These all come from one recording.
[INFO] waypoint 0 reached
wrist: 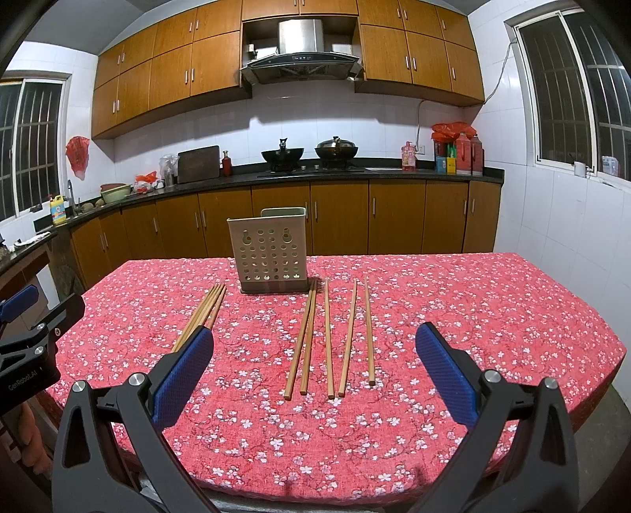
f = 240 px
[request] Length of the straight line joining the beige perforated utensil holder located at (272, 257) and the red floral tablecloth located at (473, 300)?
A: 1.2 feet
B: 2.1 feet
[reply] A
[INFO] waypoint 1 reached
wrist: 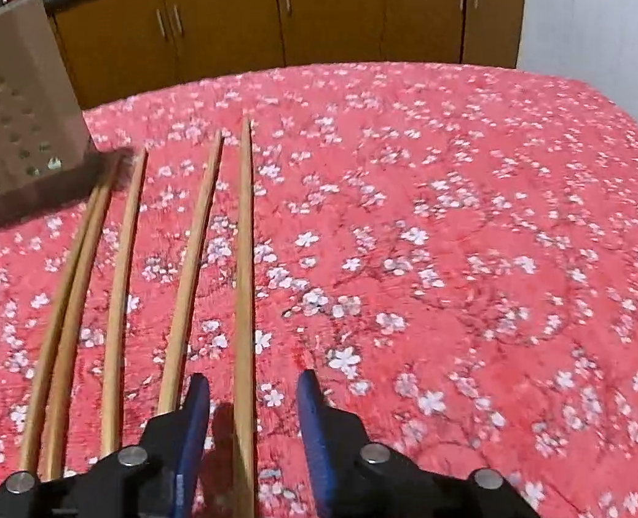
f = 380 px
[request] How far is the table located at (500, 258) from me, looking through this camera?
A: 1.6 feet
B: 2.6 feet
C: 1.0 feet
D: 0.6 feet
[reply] D
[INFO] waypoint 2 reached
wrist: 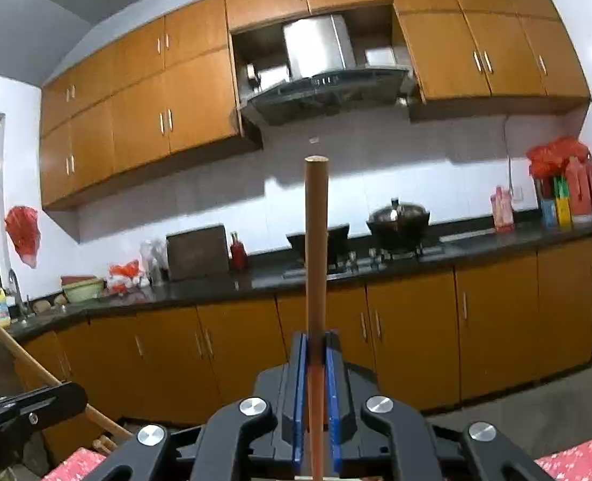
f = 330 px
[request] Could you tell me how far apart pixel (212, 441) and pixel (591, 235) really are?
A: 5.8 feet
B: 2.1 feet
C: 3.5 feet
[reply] A
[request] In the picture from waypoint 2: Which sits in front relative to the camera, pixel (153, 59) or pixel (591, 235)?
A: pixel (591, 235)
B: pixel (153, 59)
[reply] A
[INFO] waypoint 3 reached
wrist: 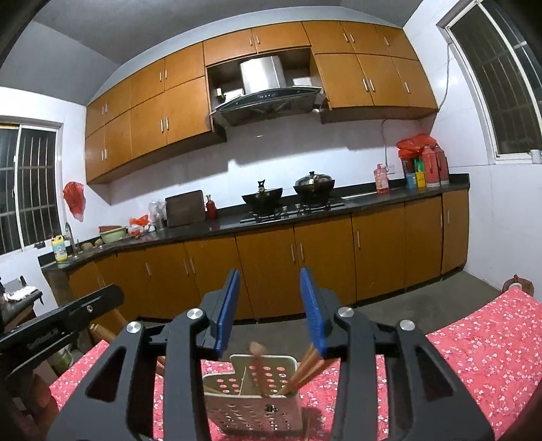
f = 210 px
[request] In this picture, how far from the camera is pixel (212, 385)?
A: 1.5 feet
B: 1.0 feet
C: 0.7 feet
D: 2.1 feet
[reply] C
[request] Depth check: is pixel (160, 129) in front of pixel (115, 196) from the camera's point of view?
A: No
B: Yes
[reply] B
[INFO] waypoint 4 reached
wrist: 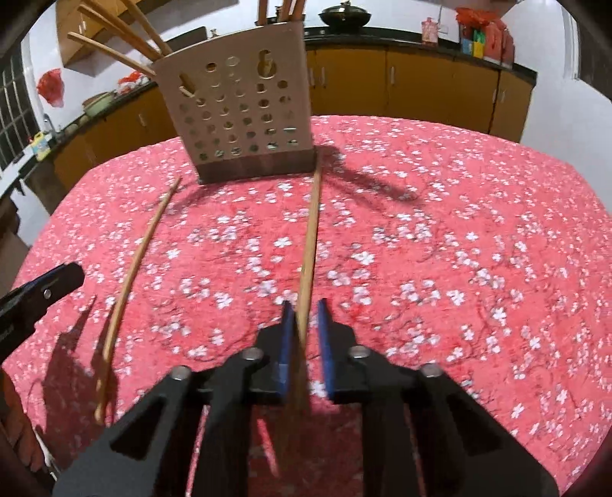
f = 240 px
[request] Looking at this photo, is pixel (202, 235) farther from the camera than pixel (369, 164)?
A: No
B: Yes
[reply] A
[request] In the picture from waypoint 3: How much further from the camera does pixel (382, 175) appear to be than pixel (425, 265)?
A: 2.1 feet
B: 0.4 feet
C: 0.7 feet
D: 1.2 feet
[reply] D
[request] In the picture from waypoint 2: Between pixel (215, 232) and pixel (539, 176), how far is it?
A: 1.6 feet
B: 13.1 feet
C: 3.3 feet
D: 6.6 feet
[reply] D
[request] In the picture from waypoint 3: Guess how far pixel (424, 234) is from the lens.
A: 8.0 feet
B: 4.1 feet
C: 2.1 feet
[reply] B
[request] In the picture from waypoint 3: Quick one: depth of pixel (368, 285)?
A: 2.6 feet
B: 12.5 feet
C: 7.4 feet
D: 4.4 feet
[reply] D
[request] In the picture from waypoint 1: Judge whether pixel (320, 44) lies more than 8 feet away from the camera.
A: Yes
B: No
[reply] B
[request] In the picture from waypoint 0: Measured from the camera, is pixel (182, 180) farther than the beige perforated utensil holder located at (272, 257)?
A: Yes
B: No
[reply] A
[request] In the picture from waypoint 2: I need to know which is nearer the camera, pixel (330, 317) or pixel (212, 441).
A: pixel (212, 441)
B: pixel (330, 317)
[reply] A
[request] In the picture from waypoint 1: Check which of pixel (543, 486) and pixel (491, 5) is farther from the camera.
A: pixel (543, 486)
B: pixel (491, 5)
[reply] B
